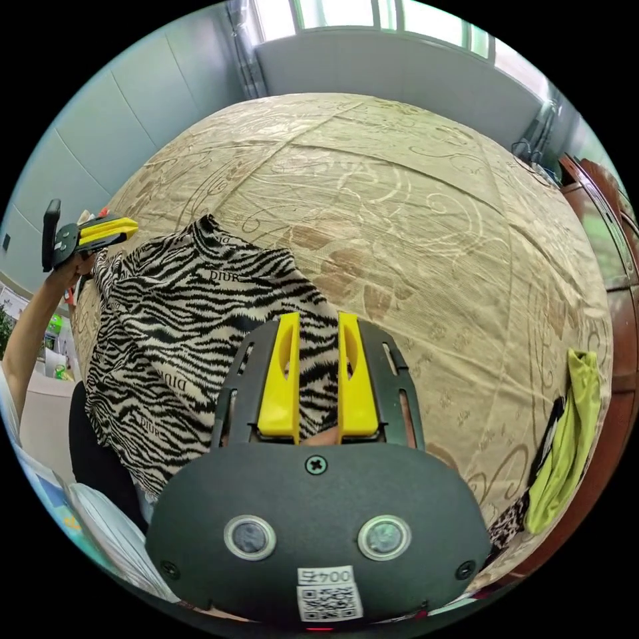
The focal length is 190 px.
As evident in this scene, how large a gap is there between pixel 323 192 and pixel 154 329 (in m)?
0.369

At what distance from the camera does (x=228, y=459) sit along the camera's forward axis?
45 mm

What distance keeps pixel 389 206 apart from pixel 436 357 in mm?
243

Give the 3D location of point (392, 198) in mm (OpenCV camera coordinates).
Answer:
(120, -219, 262)

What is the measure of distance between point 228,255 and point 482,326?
0.387 metres

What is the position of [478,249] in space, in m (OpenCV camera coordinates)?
(0.259, -0.127, 0.227)

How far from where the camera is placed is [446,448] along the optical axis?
0.549ft

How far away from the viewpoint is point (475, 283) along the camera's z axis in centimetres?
21.5

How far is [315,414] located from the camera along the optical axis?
0.188 metres

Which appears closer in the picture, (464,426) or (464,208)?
(464,426)

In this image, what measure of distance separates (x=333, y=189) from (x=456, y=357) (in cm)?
32.9

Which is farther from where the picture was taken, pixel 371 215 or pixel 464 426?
pixel 371 215

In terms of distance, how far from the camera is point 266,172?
12.23 inches

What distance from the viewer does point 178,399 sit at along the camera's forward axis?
205 mm

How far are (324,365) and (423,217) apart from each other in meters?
0.279

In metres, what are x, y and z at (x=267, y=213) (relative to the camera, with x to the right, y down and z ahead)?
(-0.092, -0.192, 0.275)

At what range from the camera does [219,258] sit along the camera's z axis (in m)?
0.259

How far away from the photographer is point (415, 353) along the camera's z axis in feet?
0.659

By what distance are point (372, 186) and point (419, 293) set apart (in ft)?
0.721

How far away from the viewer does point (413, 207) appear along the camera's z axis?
254 mm
